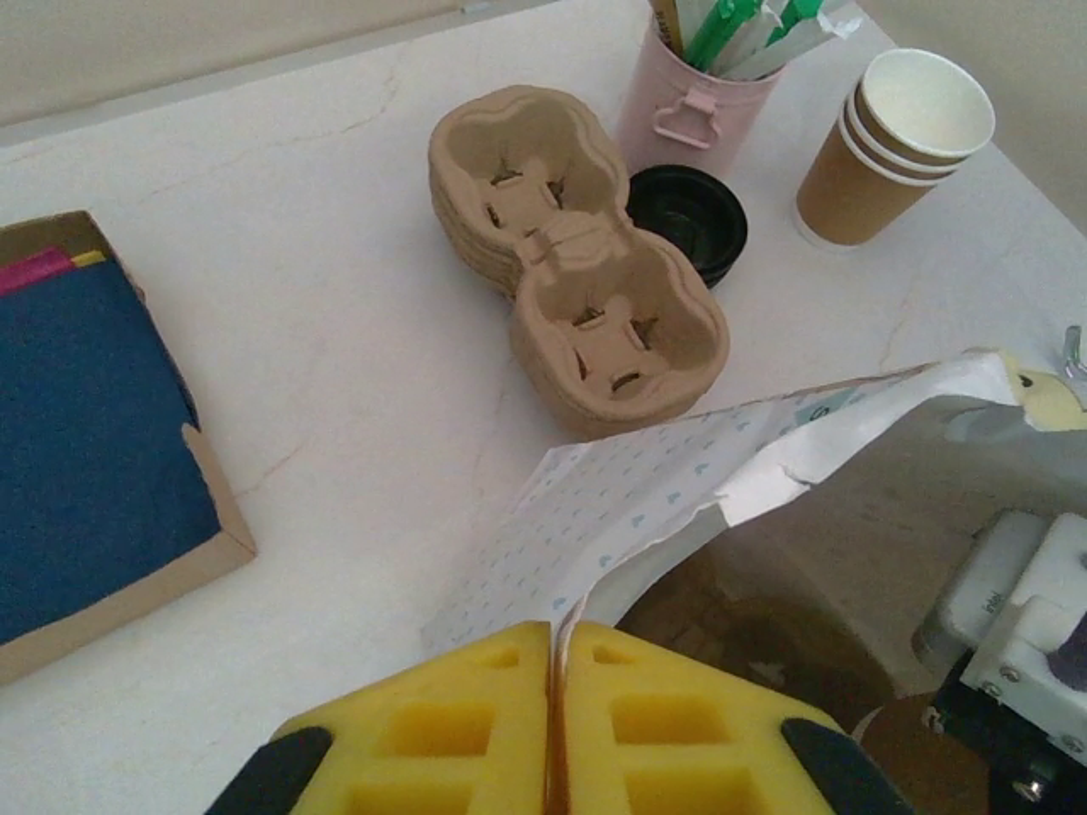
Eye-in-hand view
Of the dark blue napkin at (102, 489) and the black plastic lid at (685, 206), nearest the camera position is the dark blue napkin.
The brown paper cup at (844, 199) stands 3.3 inches high.
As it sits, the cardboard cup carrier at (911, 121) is 4.7 inches tall.
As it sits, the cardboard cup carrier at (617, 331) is 3.5 inches tall.
